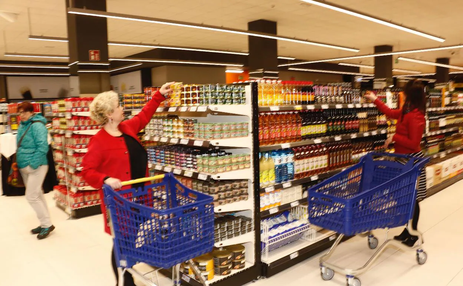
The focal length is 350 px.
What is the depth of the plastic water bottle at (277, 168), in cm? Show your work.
Edge pixels: (275, 150), (279, 183)
True size ≈ 34.6 cm
Apparent size = √((279 − 275)² + (183 − 150)²) = 33 px
Distance = focal length × true size / apparent size = 350 × 34.6 / 33 = 367.0 cm
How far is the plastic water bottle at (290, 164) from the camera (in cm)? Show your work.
Edge pixels: (290, 148), (290, 180)
True size ≈ 33.6 cm
Apparent size = 180 − 148 = 32 px
Distance = focal length × true size / apparent size = 350 × 33.6 / 32 = 367.5 cm
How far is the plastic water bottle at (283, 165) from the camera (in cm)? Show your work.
Edge pixels: (283, 149), (283, 181)
True size ≈ 33.9 cm
Apparent size = 181 − 149 = 32 px
Distance = focal length × true size / apparent size = 350 × 33.9 / 32 = 370.8 cm
